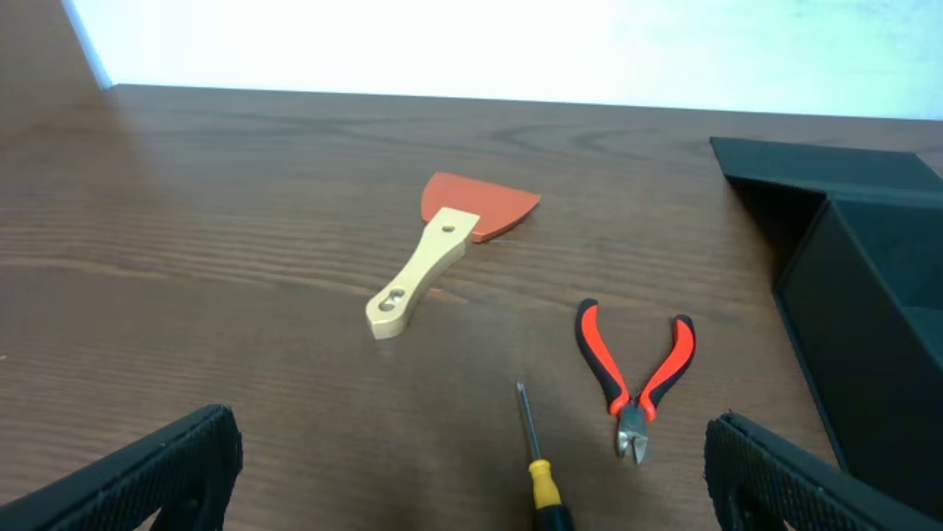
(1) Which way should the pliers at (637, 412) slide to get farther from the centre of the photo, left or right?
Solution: Right
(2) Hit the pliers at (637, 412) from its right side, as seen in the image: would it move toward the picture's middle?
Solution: Yes
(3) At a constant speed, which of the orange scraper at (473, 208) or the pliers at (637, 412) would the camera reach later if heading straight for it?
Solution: The orange scraper
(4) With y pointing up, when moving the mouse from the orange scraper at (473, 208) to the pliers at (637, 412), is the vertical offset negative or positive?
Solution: Negative
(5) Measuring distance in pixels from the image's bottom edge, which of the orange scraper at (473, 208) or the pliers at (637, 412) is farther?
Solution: The orange scraper
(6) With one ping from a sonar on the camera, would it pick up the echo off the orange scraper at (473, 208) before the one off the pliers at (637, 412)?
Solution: No
